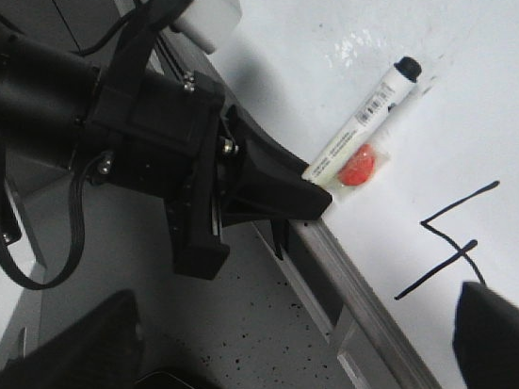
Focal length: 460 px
<question>To slide the black cap at (x=408, y=67) toward the centre of the photo, which side of it should I push, left or right?
[1] left
[2] right</question>
<answer>2</answer>
<question>To place a caption next to the black cap at (x=408, y=67) inside the gap between the black cap at (x=408, y=67) and the gripper, should it sit to the left or right of the black cap at (x=408, y=67)?
[1] right
[2] left</question>
<answer>2</answer>
